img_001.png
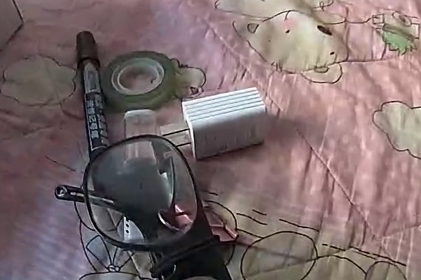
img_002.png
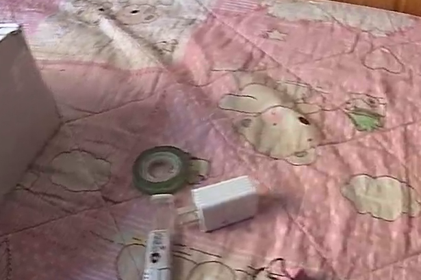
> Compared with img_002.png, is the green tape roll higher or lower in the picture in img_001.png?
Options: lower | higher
higher
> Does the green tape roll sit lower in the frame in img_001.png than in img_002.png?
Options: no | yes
no
